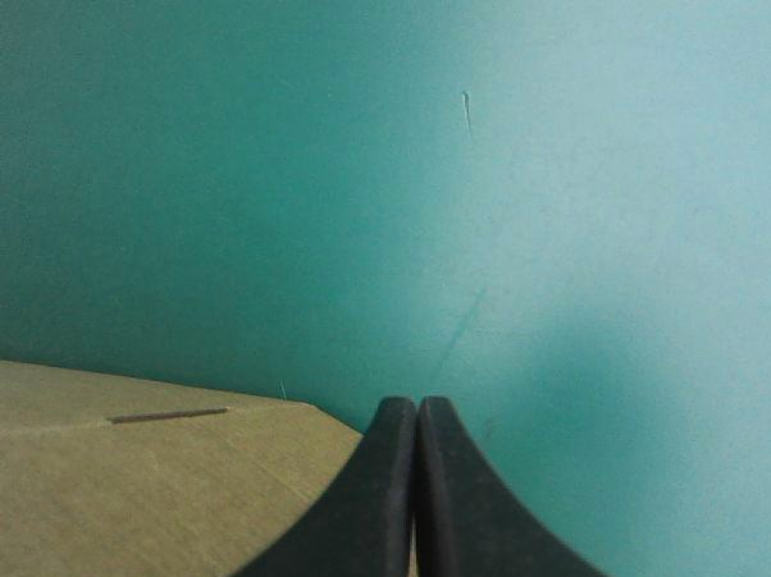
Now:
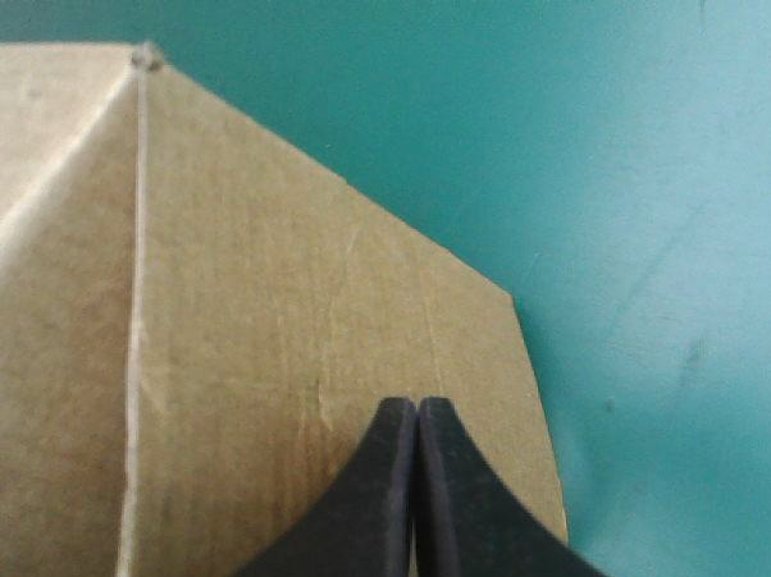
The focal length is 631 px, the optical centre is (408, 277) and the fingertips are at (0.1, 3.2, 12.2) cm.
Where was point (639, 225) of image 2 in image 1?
[430, 314]
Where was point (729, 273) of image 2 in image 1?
[510, 354]
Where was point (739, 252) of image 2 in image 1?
[516, 334]
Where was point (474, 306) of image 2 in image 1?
[291, 431]
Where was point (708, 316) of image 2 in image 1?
[498, 395]
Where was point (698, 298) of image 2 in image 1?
[488, 379]
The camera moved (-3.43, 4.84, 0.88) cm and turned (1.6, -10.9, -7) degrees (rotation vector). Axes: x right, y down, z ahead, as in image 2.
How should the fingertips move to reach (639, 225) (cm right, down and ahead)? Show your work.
Same point in image 1: (430, 314)
Lens distortion: small
Without the rotation = (430, 314) rotated by (-1.6, 10.9, 7) degrees = (546, 343)
Shift in y = 343 - 225 = 118 px
Pixels from centre = 343 - 277 = 66 px
Depth = (focal length · move down - pixels from centre · move ahead) / shift = (631 · 4.84 - 66 · 0.88) / 118 = (3054.04 - 58.08) / 118 = 2995.96 / 118 = 25.4 cm
Right of the camera = (x - centre x) · depth / focal length = (639 - 408) · 25.4 / 631 = 9.3 cm
Down from the camera = (y - centre y) · depth / focal length = (225 - 277) · 25.4 / 631 = -2.1 cm
From the fingertips = (right, down, depth) - fingertips = (9.3, -2.1, 25.4) - (0.1, 3.2, 12.2) = (9.2, -5.3, 13.2) cm
Between the fingers? no
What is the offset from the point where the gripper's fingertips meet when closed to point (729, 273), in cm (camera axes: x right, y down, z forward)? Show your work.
Same point in image 1: (510, 354)
Lens distortion: small
Without the rotation = (510, 354) rotated by (-1.6, 10.9, 7) degrees = (627, 396)
Shift in y = 396 - 273 = 123 px
Pixels from centre = 396 - 277 = 119 px
Depth = (focal length · move down - pixels from centre · move ahead) / shift = (631 · 4.84 - 119 · 0.88) / 123 = (3054.04 - 104.72) / 123 = 2949.32 / 123 = 24.0 cm
Right of the camera ≈ 12.1 cm
Down from the camera ≈ -0.2 cm
From the fingertips = (right, down, depth) - fingertips = (12.1, -0.2, 24.0) - (0.1, 3.2, 12.2) = (12.0, -3.4, 11.8) cm
Between the fingers? no
